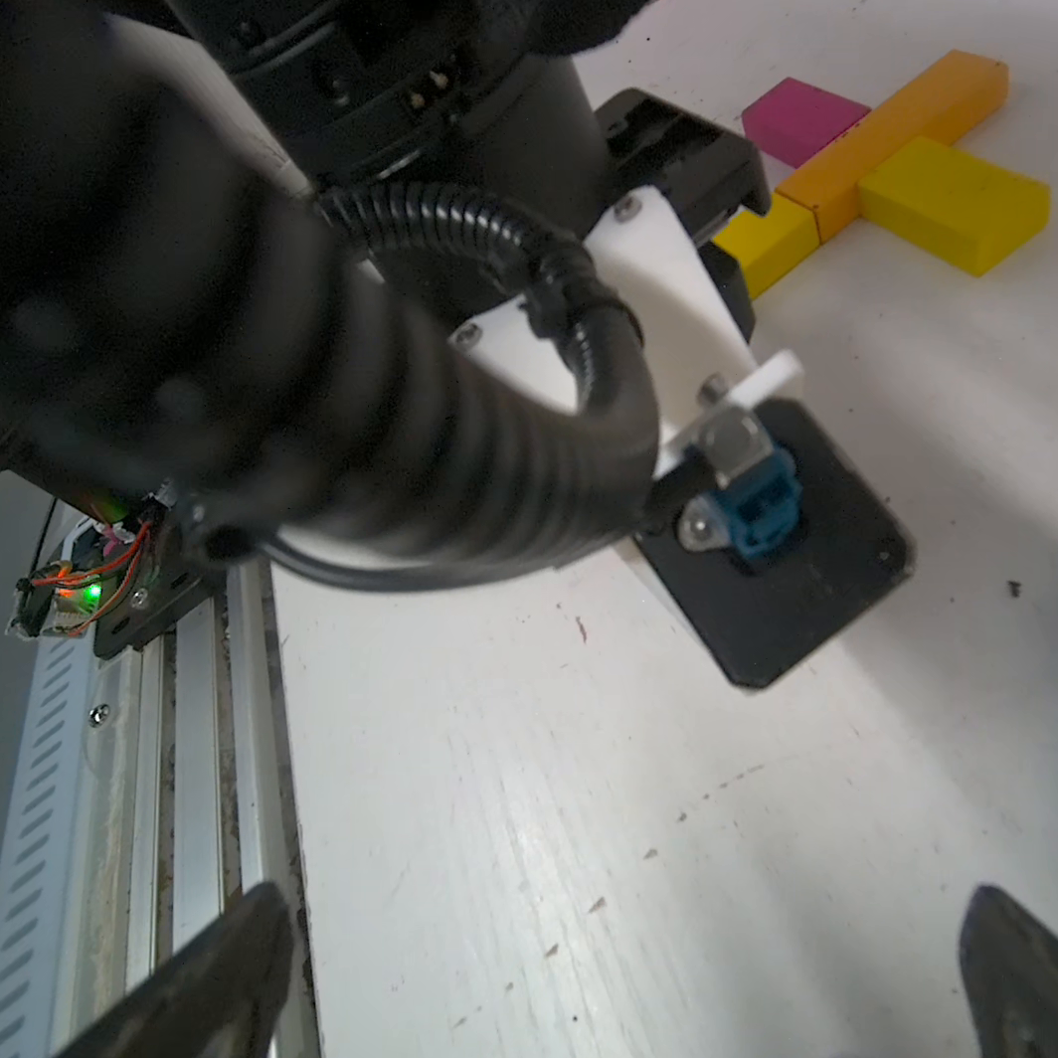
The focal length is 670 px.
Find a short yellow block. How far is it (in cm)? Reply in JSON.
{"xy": [959, 206], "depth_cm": 23.1}
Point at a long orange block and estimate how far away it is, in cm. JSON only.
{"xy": [939, 106], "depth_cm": 26.0}
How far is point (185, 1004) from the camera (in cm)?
7.5
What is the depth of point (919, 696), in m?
0.170
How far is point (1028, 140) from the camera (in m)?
0.251
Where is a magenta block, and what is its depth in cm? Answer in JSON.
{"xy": [799, 118], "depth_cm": 29.8}
